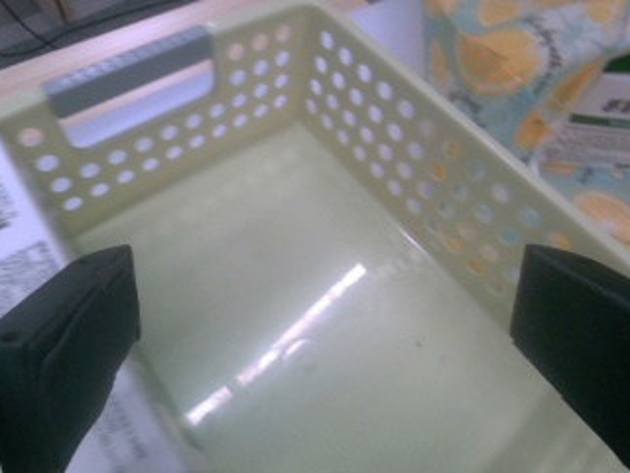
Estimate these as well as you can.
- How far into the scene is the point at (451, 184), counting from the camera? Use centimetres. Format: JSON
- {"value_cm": 21.2}
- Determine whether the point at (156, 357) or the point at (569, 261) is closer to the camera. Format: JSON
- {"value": "point at (569, 261)"}
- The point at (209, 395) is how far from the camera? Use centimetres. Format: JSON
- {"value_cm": 19.7}
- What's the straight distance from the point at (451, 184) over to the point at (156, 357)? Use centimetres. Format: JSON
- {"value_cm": 16.6}
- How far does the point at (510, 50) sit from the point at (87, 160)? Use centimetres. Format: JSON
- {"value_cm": 22.0}
